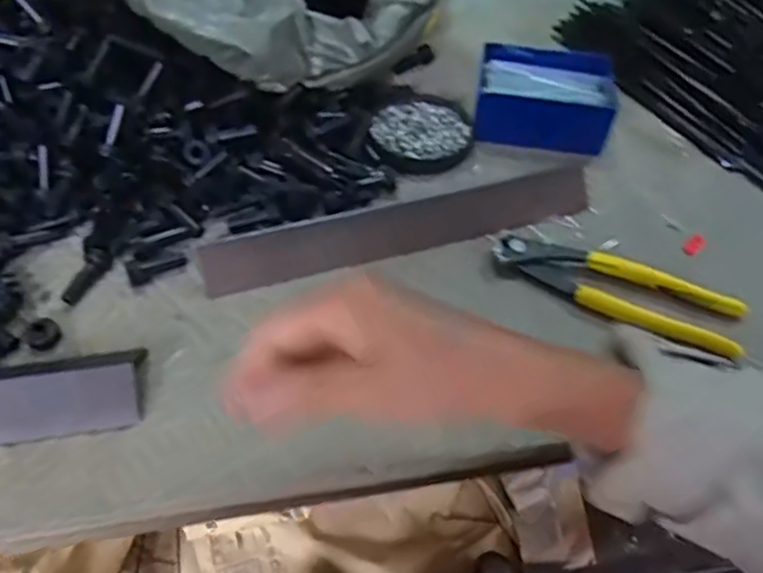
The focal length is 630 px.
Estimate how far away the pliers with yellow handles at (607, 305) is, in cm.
41.1
